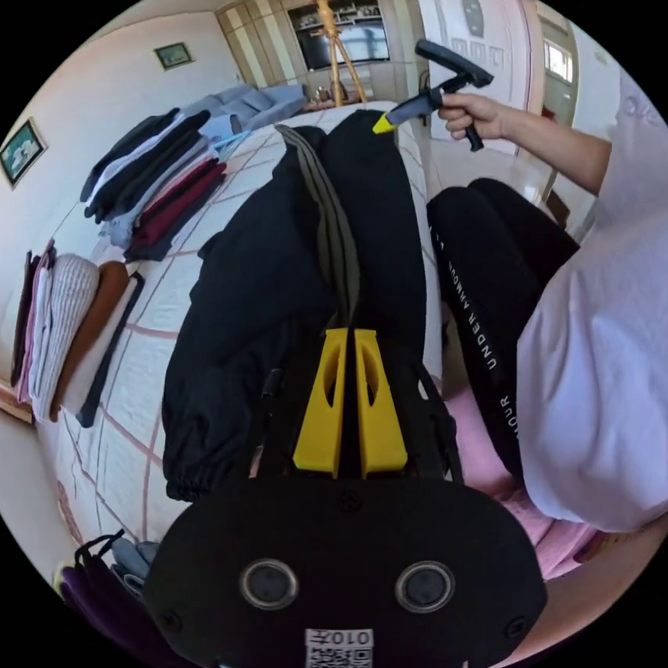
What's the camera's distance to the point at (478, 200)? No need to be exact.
38 cm.
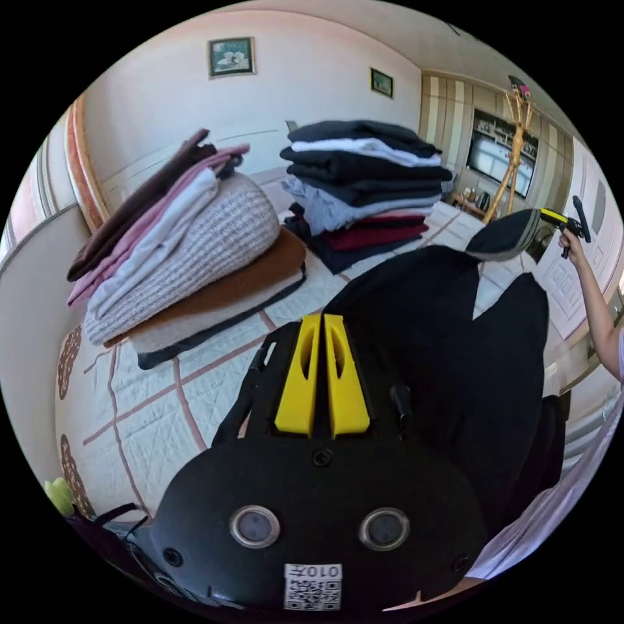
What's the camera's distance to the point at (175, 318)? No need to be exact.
27 cm.
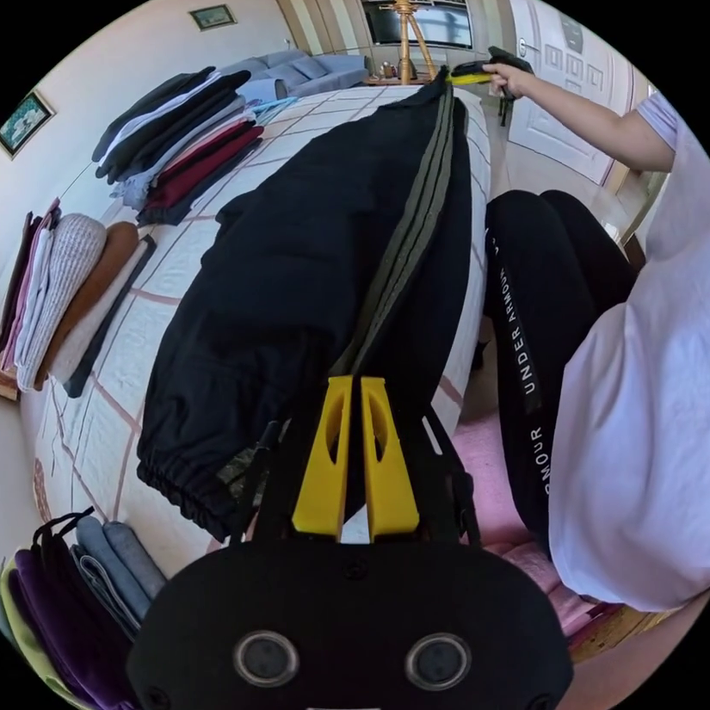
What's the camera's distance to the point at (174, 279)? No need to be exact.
39 cm.
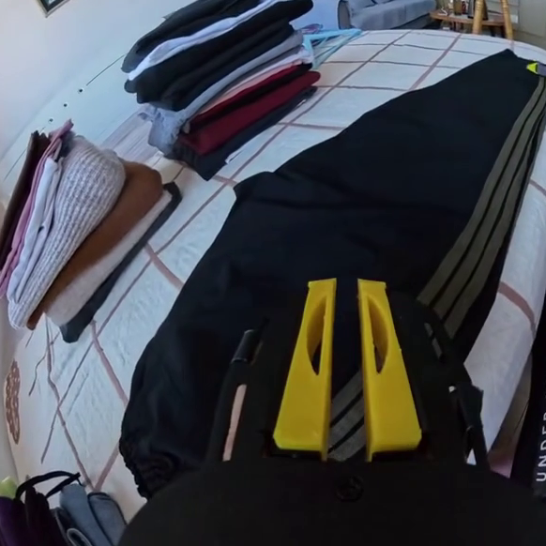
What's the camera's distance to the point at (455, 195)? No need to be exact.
30 cm.
